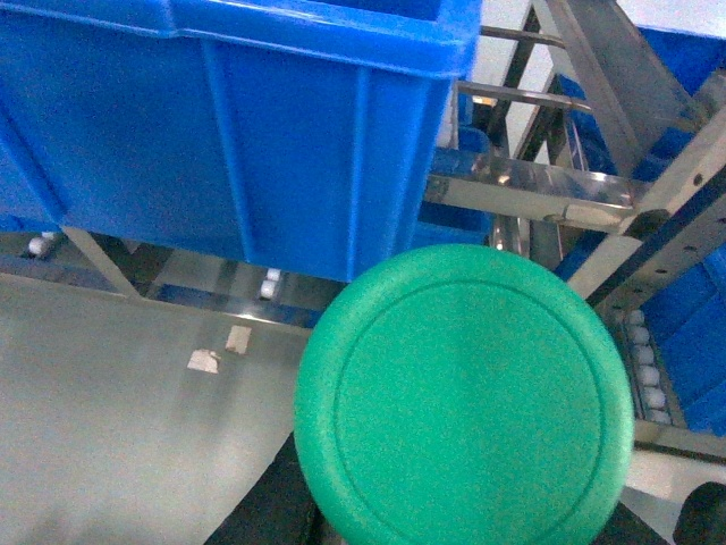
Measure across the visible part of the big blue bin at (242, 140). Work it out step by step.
Actual span ≈ 23.4 cm
Edges: (15, 140), (433, 140)
Span in the image = 433 - 15 = 418 px
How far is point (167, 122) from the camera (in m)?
0.222
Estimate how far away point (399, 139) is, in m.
0.211
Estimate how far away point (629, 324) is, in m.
0.766
